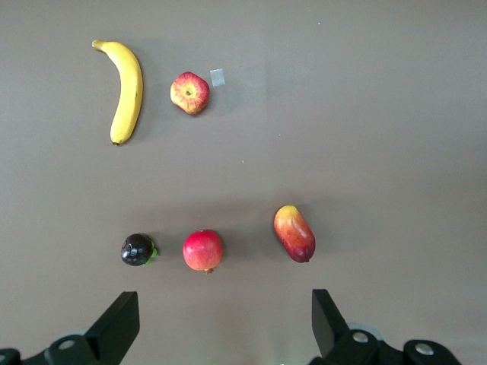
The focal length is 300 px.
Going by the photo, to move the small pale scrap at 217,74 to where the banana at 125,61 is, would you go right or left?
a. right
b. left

b. left

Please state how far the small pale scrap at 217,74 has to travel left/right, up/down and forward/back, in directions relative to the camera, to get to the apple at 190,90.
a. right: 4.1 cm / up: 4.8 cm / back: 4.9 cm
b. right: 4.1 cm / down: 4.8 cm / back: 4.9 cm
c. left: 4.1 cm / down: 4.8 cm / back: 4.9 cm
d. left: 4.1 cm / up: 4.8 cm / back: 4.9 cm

c. left: 4.1 cm / down: 4.8 cm / back: 4.9 cm

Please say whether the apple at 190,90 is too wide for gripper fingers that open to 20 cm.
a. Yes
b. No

b. No

